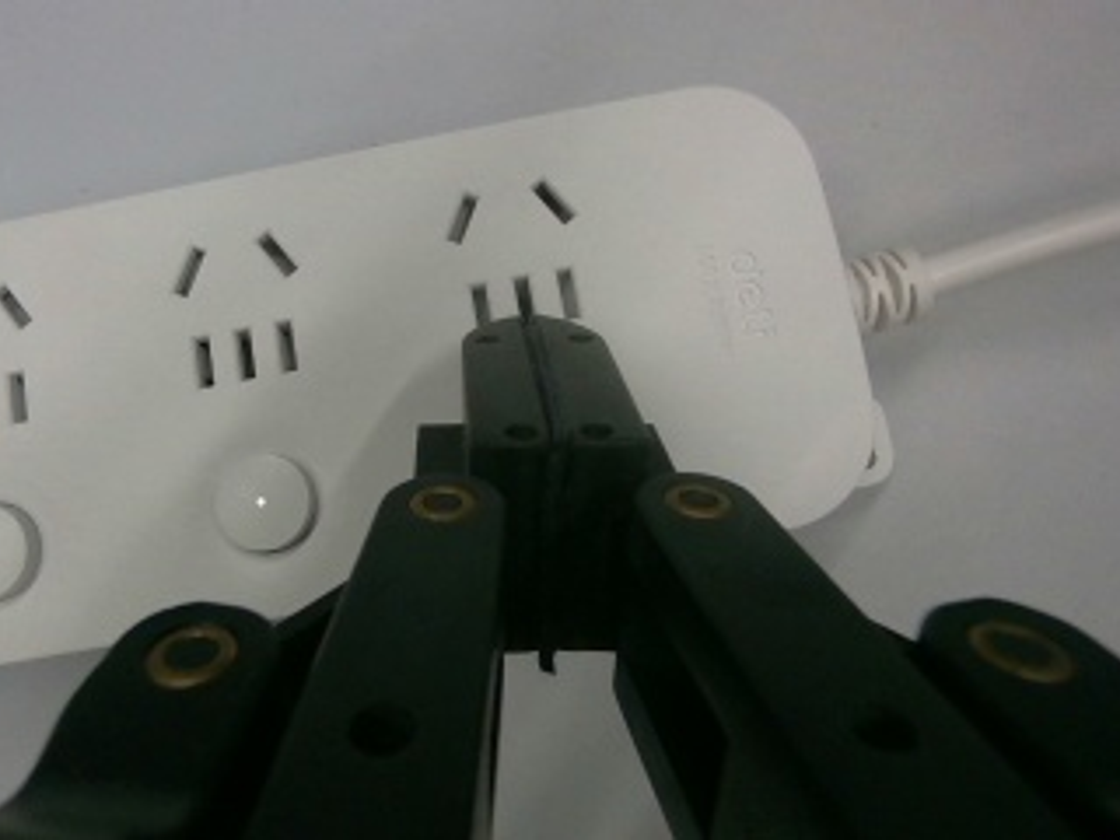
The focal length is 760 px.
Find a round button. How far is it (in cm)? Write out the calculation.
Pixel: (267, 495)
Opposite edges: (215, 504), (313, 504)
Apparent size = 313 − 215 = 98 px
Physical size ≈ 1.4 cm
Depth = focal length × physical size / apparent size = 760 × 1.4 / 98 = 10.9 cm
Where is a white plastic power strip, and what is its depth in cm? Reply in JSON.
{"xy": [82, 407], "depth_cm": 11.4}
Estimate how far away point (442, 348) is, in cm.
11.1
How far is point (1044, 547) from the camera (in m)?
0.13
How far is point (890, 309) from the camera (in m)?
0.12
